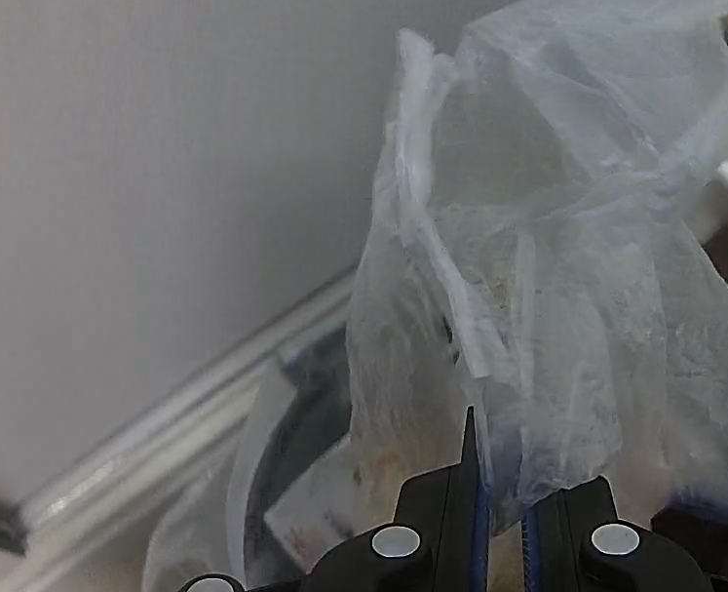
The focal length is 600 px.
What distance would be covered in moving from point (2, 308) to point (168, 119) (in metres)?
0.140

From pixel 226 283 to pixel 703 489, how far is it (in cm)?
36.9

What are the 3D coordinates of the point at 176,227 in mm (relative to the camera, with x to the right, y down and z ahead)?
(-115, -40, 350)

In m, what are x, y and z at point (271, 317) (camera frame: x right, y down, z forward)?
(-0.080, 0.018, 0.510)

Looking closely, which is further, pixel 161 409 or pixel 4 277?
pixel 161 409

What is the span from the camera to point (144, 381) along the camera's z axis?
442 mm

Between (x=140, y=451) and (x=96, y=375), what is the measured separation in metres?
0.099

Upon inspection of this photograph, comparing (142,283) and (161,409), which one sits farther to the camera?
(161,409)

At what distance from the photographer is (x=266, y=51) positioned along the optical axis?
29.4 cm

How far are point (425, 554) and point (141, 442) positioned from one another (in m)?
0.447

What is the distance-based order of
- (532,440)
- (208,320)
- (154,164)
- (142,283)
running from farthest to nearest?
(208,320) → (142,283) → (154,164) → (532,440)

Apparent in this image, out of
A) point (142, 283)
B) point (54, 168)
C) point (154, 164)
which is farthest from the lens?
point (142, 283)

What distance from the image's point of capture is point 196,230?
14.36 inches

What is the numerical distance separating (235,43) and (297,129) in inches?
3.49

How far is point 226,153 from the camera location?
1.094ft

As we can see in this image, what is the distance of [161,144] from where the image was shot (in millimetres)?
295

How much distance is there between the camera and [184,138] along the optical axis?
303 mm

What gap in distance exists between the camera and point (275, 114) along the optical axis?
33.6 cm

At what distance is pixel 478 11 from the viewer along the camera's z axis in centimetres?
37.6

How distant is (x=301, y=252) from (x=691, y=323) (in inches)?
15.13

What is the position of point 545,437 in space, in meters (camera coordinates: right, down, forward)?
(0.030, 0.024, 0.095)

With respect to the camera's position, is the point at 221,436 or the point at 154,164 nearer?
the point at 154,164

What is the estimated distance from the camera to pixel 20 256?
0.279m
